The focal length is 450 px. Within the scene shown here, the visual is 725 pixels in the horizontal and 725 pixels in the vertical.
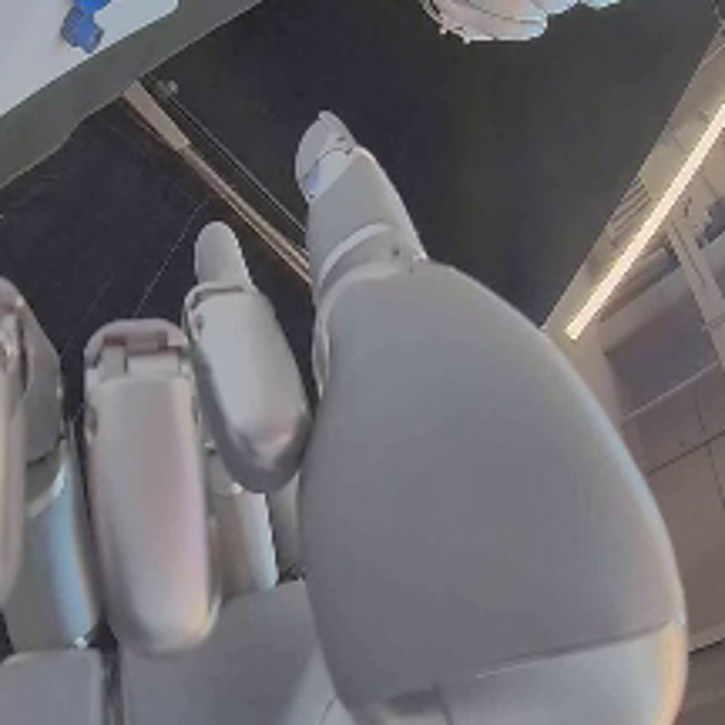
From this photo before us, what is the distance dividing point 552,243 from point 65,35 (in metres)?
1.41

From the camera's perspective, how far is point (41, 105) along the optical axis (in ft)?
0.83

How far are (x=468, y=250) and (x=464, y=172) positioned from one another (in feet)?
0.66

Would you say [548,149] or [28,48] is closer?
[28,48]

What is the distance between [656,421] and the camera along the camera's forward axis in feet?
8.40

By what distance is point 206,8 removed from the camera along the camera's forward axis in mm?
452

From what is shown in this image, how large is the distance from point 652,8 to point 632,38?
4.22 inches

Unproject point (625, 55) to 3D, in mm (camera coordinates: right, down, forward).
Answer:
(787, -708, 1079)

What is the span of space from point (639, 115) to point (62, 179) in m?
1.54

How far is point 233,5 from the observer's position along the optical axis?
1.763ft

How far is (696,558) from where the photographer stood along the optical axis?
220.5cm

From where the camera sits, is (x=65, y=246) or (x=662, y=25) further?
(x=662, y=25)

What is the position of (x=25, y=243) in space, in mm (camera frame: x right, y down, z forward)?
(-548, -144, 602)

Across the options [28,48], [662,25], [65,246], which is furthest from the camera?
[662,25]

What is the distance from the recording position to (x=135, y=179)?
2.574ft

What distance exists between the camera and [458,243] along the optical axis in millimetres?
1323

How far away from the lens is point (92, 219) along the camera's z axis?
2.324ft

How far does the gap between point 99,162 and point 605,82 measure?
1.32 m

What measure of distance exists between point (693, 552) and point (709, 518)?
0.616 ft

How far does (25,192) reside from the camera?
1.943ft

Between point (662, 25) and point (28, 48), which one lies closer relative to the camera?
point (28, 48)

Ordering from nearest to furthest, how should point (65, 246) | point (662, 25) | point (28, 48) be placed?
point (28, 48), point (65, 246), point (662, 25)

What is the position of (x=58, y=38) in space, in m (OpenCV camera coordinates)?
(-0.195, -0.162, 0.219)
